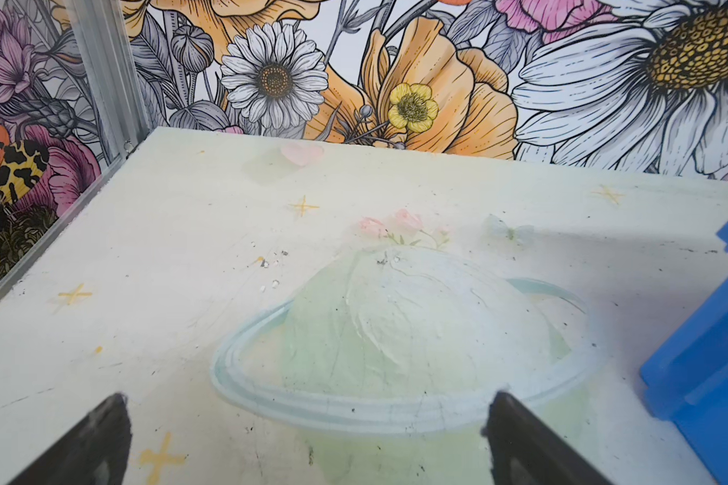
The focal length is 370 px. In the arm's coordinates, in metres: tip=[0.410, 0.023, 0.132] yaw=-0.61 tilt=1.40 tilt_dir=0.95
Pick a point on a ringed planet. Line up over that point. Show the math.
Ringed planet: pixel (394, 341)
Going straight down, the gripper lands: below the picture
Error right in the picture ≈ 0.062 m
Error up in the picture ≈ 0.105 m
Picture right, in the arm's axes = (cos(yaw), sin(yaw)) = (cos(-0.61), sin(-0.61)) = (0.820, -0.573)
Picture up, in the arm's axes = (-sin(yaw), cos(yaw)) = (0.573, 0.820)
Move = error right · picture right + error up · picture up = 0.062 · (0.820, -0.573) + 0.105 · (0.573, 0.820) = (0.111, 0.051) m
Target = tip + move = (0.410, 0.023) + (0.111, 0.051) = (0.521, 0.074) m
Distance to move = √(0.111² + 0.051²) = 0.122 m
Lined up already (within 0.02 m)? 0.122 ≥ 0.02, so no
